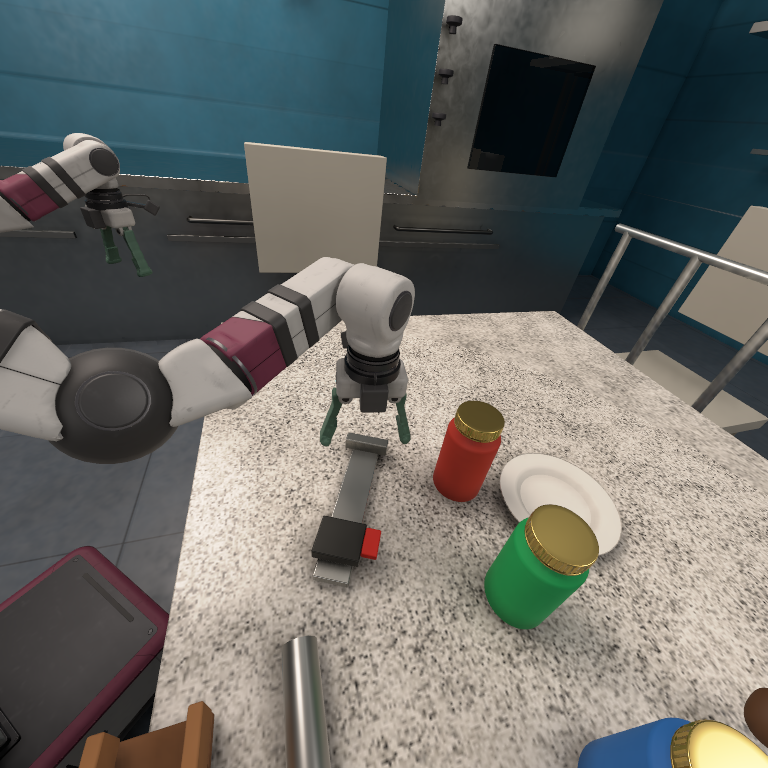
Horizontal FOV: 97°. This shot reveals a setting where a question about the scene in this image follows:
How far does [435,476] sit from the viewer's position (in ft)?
1.750

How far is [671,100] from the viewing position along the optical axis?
3.137 meters

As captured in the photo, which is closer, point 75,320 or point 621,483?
point 621,483

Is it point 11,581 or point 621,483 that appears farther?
point 11,581

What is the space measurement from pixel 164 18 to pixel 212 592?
3.141 metres

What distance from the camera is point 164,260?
6.041 ft

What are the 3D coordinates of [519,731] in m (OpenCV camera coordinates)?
(0.131, 0.336, 0.329)

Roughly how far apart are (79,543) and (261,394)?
103.1 cm

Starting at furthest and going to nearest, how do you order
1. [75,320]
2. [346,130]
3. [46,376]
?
[346,130]
[75,320]
[46,376]

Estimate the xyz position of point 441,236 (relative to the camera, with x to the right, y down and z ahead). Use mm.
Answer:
(369, -947, 2182)

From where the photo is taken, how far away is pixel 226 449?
558 millimetres

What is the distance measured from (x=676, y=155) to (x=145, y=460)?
188.64 inches

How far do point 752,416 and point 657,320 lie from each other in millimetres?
611

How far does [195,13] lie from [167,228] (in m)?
1.471

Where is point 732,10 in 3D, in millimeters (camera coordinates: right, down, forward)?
(2785, -2985, 2716)

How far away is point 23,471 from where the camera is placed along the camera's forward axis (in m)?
1.314

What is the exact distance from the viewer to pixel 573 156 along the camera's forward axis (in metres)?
2.029

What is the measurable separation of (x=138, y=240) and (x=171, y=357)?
1995 millimetres

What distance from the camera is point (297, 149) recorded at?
3.724 ft

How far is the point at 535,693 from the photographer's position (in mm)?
353

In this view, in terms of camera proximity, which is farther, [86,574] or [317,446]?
[86,574]

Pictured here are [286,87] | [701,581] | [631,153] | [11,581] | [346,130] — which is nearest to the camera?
[701,581]

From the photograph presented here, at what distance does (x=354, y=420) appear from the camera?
642 millimetres
